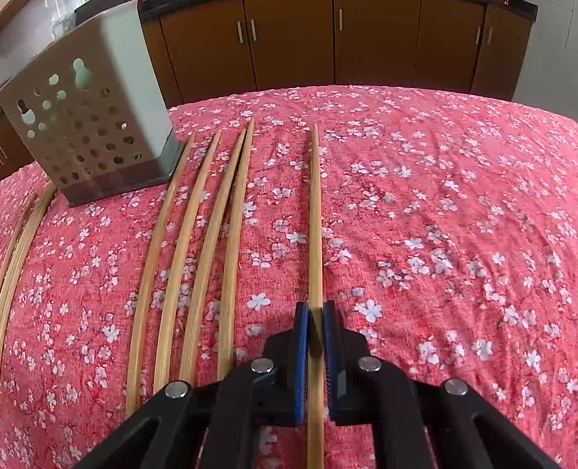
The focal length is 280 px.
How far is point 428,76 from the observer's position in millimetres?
1159

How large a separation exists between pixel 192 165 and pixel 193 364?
156 millimetres

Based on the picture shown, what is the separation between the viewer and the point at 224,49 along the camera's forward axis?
1039mm

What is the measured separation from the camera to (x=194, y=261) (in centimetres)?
15.7

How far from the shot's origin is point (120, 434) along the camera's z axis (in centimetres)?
4.8

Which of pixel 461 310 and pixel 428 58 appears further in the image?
pixel 428 58

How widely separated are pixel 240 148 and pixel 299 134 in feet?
0.168

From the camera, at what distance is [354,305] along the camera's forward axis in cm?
13.0

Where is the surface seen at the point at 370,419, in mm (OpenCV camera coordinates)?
(21, 51, 62)

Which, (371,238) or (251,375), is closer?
(251,375)

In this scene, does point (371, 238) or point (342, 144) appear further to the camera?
point (342, 144)

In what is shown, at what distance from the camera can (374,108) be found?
247mm

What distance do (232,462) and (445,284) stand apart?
0.130 metres

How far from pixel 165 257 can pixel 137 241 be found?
0.031 m

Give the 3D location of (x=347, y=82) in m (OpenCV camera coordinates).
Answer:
(0.272, -0.760, 1.221)

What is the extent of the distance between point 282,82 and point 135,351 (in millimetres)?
1350

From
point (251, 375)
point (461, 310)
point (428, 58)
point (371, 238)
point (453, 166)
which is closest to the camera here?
point (251, 375)

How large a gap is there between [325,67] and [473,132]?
3.825ft

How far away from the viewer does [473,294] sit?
12.2 cm

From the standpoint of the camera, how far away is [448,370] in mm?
102

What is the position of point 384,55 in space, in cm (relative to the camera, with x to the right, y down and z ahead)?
(43.8, -87.4, 108.4)

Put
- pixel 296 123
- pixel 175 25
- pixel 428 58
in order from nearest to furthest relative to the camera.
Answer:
1. pixel 296 123
2. pixel 175 25
3. pixel 428 58

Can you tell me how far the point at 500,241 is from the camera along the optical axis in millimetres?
140
